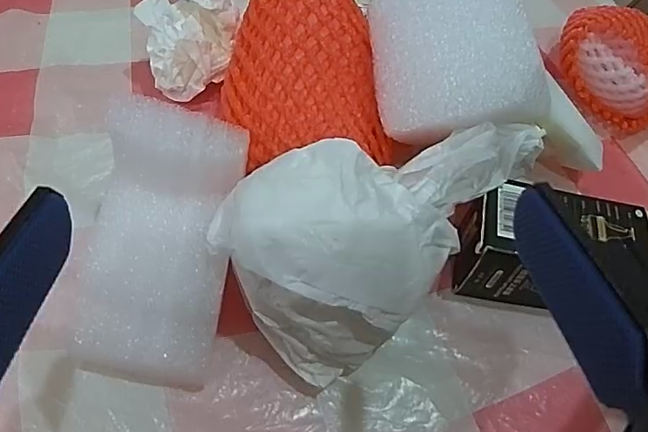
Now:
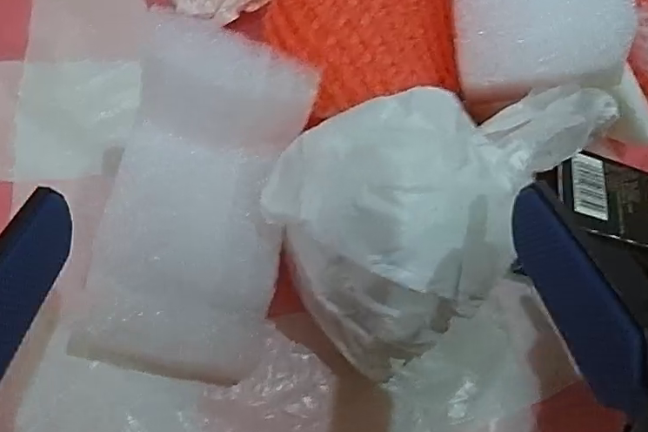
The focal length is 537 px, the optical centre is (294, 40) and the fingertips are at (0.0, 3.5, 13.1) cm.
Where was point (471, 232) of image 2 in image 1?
[373, 257]
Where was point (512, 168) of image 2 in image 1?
[416, 202]
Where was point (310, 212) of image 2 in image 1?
[237, 245]
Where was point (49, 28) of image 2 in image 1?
[50, 107]
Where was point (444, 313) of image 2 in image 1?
[363, 326]
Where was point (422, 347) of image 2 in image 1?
[355, 356]
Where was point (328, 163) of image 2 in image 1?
[251, 205]
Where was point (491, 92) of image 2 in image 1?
[411, 137]
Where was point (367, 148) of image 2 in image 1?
[281, 192]
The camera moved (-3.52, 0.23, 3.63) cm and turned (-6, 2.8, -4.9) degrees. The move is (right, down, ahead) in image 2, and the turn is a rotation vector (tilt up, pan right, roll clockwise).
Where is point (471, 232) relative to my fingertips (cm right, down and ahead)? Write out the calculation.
Same point in image 1: (373, 257)
Lens distortion: too large to triangulate
Estimated depth ≈ 13.0 cm
Right of the camera ≈ 4.7 cm
Down from the camera ≈ 5.1 cm
From the fingertips = (right, down, depth) − fingertips = (4.7, 5.1, 13.0) − (0.0, 3.5, 13.1) = (4.7, 1.6, -0.1) cm
Between the fingers? maybe
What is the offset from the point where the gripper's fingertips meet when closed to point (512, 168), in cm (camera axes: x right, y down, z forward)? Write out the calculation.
Same point in image 1: (416, 202)
Lens distortion: too large to triangulate
Estimated depth ≈ 14.5 cm
Right of the camera ≈ 6.4 cm
Down from the camera ≈ 3.7 cm
From the fingertips = (right, down, depth) − fingertips = (6.4, 3.7, 14.5) − (0.0, 3.5, 13.1) = (6.4, 0.2, 1.4) cm
Between the fingers? no
